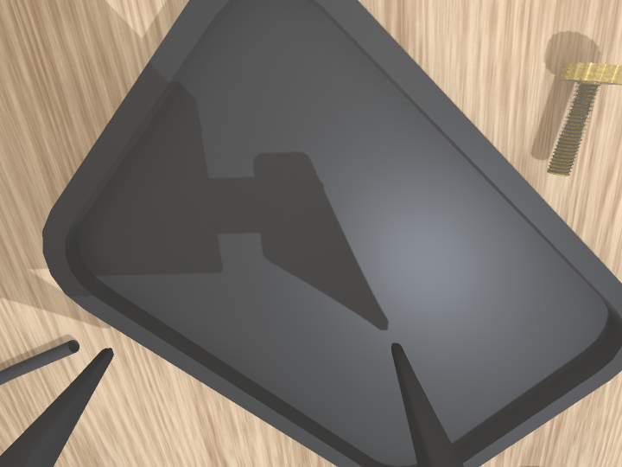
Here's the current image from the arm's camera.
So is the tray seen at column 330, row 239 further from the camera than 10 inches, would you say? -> no
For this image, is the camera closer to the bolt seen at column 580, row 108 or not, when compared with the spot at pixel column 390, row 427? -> yes
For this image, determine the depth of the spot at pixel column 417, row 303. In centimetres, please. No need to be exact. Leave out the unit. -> 13
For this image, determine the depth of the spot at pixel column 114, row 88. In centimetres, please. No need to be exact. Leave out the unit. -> 11
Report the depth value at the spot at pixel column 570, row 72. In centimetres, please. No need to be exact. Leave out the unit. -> 10
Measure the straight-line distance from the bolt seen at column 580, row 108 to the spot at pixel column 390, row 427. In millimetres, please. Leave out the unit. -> 128
